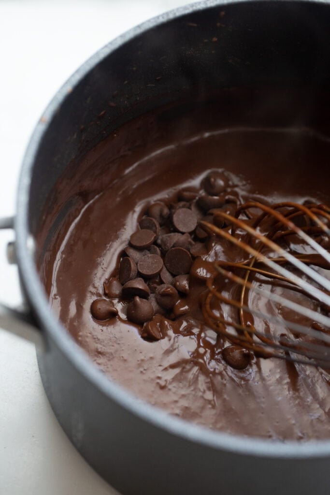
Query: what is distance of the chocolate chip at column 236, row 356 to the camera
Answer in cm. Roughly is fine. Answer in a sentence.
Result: The chocolate chip at column 236, row 356 lies at roughly 29 centimetres from the camera.
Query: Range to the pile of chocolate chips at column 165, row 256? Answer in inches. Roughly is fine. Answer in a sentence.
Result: The pile of chocolate chips at column 165, row 256 is at a depth of 12 inches.
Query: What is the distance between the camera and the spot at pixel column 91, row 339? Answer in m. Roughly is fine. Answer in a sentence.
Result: The estimated depth of the spot at pixel column 91, row 339 from the camera is 0.30 metres.
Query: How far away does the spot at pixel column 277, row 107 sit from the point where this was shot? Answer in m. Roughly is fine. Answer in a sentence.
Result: The spot at pixel column 277, row 107 has a depth from the camera of 0.35 metres.
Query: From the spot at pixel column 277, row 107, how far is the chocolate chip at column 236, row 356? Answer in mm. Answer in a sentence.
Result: The chocolate chip at column 236, row 356 lies at a distance from the spot at pixel column 277, row 107 of about 113 millimetres.
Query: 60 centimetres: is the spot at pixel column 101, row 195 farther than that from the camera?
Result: no
